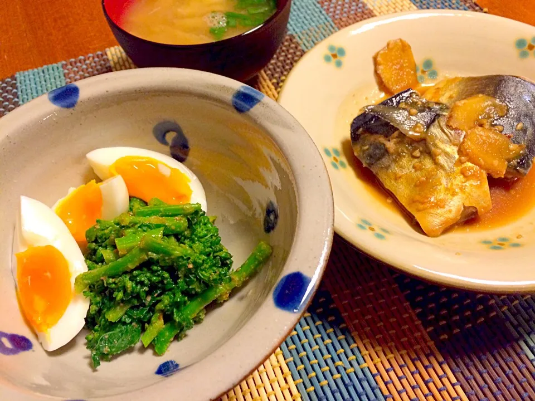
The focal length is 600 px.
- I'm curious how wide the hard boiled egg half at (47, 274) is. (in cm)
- 2.7 cm
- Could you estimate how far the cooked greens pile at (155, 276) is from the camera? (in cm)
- 21.7 cm
